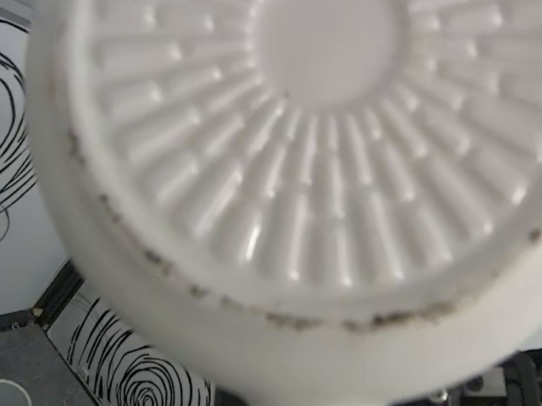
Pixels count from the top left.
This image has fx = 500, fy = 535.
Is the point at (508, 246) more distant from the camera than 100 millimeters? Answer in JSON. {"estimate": false}
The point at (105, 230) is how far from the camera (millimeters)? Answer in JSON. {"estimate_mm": 65}
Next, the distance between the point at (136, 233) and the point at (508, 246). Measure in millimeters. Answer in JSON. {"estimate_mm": 47}
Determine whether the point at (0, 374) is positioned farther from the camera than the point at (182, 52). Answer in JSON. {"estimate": true}
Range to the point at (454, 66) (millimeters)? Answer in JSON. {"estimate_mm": 67}
